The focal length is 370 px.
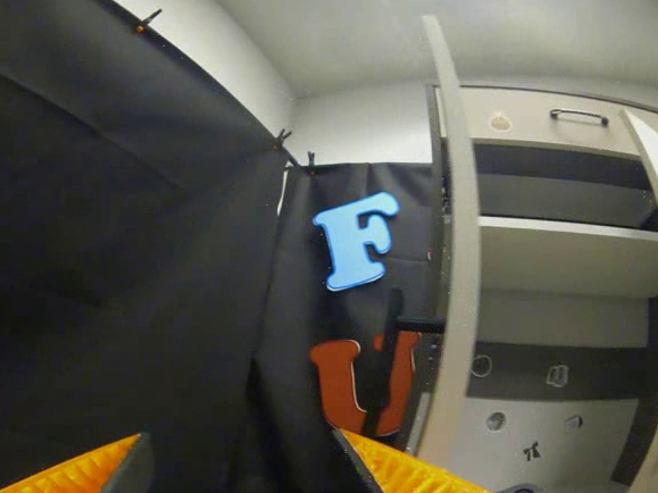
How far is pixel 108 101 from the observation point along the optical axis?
53.0cm

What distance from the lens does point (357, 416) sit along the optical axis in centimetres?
90.0

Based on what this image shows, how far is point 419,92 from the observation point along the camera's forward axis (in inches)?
75.55

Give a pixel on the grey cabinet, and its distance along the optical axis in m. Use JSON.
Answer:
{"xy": [565, 258], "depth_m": 0.489}

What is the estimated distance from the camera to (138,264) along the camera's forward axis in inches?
25.49

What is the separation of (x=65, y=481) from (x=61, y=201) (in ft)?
1.854

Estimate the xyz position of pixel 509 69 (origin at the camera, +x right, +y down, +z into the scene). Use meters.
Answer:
(1.086, -1.138, 1.653)

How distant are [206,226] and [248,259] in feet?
0.657

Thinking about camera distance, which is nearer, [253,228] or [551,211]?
[551,211]

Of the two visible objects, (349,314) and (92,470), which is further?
(349,314)

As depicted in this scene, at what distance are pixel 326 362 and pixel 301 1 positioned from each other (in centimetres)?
177.3

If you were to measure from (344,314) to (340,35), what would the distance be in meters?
1.615

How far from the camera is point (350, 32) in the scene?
162.7 cm

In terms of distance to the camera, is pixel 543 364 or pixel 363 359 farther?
pixel 363 359

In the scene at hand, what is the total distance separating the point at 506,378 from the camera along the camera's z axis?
563 mm

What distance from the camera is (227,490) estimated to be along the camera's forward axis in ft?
2.469

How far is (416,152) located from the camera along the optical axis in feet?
5.874

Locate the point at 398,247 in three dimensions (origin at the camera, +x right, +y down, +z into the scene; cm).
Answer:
(21.0, 0.0, 109.8)
